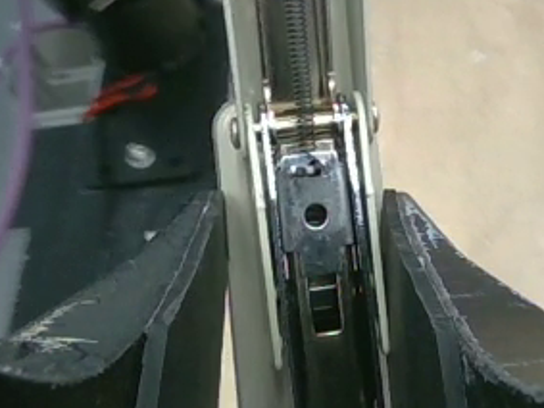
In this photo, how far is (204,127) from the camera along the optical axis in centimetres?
42.3

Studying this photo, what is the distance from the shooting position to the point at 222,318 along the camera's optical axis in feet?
0.283

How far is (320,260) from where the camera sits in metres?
0.126

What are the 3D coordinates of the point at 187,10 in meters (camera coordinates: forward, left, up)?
(0.429, 0.049, 0.111)

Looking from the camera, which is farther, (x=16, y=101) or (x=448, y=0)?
(x=16, y=101)

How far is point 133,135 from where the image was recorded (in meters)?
0.433

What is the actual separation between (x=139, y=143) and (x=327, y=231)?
317mm

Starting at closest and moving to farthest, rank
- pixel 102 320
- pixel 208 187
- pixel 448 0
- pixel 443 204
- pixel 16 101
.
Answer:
pixel 102 320 → pixel 443 204 → pixel 208 187 → pixel 448 0 → pixel 16 101

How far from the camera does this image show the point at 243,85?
0.126m

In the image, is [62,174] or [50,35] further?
[50,35]

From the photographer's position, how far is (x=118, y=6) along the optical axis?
0.393 m

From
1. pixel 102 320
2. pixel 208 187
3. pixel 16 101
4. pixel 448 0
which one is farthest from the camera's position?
pixel 16 101

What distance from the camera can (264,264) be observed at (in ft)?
0.341

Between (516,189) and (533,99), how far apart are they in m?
0.055

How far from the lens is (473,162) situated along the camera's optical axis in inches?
14.89

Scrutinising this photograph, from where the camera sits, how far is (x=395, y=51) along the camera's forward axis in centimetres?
42.6

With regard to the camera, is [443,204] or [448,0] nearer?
[443,204]

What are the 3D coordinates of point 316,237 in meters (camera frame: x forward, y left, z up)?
(0.126, -0.007, -0.005)

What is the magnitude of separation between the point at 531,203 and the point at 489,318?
29.7cm

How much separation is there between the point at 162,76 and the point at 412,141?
15.5 centimetres

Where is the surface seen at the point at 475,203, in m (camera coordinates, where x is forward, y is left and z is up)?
(0.367, -0.100, 0.001)

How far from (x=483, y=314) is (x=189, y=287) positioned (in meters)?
0.035

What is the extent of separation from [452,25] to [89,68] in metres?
0.223
